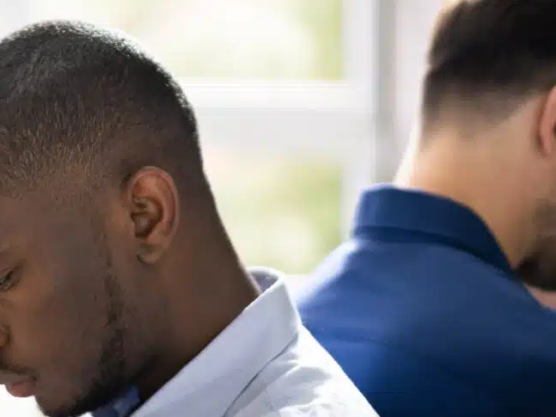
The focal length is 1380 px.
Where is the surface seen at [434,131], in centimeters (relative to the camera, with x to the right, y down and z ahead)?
(16, -8, 141)

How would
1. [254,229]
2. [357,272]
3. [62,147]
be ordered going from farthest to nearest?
[254,229] → [357,272] → [62,147]

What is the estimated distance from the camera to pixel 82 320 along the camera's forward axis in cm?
98

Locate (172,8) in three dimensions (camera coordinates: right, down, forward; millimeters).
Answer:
(-264, -498, 3448)

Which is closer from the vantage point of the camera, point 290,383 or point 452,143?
point 290,383

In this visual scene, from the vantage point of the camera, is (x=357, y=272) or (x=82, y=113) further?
(x=357, y=272)

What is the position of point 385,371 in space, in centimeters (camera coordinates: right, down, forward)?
(9, 14, 118)

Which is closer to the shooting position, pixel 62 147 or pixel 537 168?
pixel 62 147

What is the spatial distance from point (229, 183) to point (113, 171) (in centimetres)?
250

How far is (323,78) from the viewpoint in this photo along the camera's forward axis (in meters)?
3.59

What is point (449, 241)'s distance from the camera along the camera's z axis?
1.28 metres

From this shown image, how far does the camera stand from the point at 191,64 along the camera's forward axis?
3.45 metres

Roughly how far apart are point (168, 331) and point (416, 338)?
0.26m

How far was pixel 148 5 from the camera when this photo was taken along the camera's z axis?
3.43 metres

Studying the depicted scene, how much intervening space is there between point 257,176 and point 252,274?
2352 millimetres

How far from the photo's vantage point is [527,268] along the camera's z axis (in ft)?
4.74

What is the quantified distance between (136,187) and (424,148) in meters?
0.50

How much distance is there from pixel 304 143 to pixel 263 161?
0.11m

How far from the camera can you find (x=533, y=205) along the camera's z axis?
4.54 ft

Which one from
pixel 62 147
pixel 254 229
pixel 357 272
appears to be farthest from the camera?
pixel 254 229

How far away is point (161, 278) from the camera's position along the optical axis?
1.00m

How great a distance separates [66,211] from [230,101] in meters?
2.47

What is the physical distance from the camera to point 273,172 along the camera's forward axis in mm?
3529
